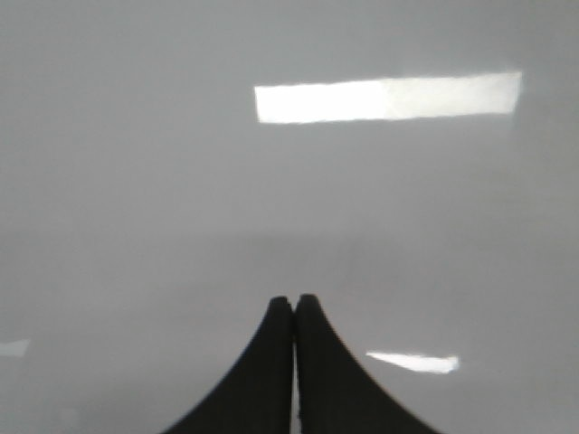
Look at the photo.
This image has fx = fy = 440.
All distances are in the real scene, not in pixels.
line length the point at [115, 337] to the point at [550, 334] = 7.2in
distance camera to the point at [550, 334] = 7.1in
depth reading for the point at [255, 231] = 8.0in
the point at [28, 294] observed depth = 8.2in
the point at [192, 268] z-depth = 7.9in
